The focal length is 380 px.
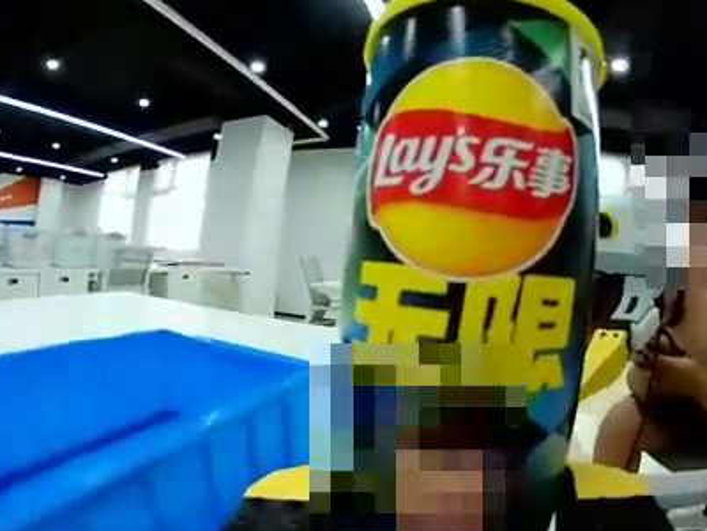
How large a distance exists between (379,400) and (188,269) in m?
3.190

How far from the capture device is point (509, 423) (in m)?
0.063

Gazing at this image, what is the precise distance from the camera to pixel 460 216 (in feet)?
0.208

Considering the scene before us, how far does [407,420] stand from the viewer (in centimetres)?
6.7

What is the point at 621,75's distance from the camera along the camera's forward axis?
2406mm

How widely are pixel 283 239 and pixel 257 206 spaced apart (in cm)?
84.7

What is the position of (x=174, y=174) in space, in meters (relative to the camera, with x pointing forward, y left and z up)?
(5.409, 2.968, 1.452)

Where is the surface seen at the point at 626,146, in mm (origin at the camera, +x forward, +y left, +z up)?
(3513, -3240, 1575)

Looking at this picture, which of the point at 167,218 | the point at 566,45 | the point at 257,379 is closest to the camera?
the point at 566,45

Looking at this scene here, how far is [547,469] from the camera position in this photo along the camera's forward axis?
6.5cm

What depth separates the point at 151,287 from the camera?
2.648m

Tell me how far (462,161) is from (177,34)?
3.893 metres

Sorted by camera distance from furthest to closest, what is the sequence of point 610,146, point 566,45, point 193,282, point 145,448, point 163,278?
point 610,146 > point 193,282 > point 163,278 > point 145,448 > point 566,45

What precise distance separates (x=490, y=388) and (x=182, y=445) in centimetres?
11.1

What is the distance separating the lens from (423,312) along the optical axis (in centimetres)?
6.6

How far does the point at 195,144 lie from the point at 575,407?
6.076 metres

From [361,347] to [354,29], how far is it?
339.4 centimetres

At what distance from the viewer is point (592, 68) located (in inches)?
2.66

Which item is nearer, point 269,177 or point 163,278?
point 163,278

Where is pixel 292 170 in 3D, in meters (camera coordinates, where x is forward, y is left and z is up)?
(5.167, 0.908, 1.329)

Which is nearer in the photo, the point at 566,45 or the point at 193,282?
the point at 566,45

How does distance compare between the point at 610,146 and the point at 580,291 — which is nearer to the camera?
the point at 580,291

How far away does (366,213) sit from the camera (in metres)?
0.076
